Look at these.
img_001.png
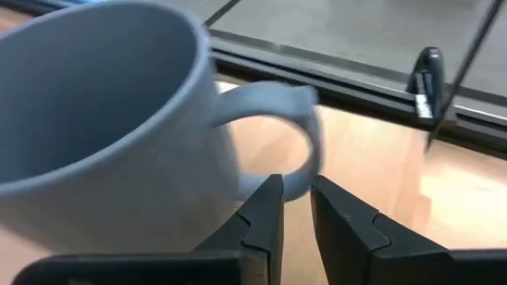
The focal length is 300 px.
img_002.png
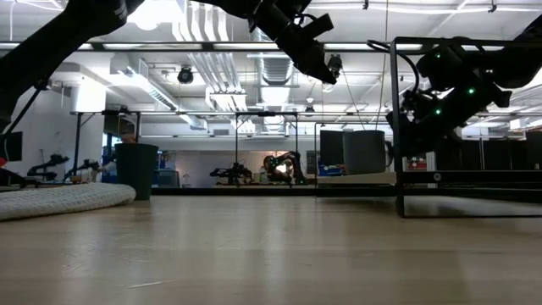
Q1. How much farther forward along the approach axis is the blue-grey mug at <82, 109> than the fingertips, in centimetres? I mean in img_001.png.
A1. 3.4 centimetres

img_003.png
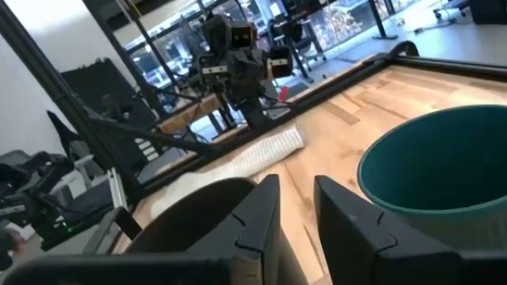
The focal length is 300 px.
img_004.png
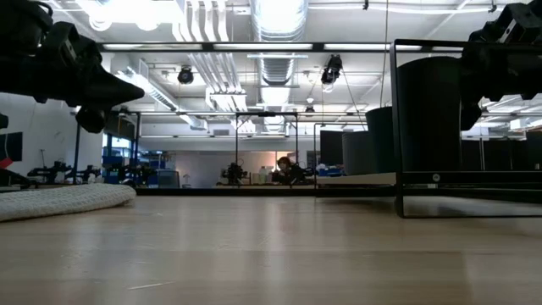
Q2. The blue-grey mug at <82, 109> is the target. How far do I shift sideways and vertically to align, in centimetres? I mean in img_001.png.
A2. left by 9.7 centimetres, up by 1.9 centimetres

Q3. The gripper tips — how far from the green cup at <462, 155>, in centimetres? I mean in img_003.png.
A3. 11.2 centimetres

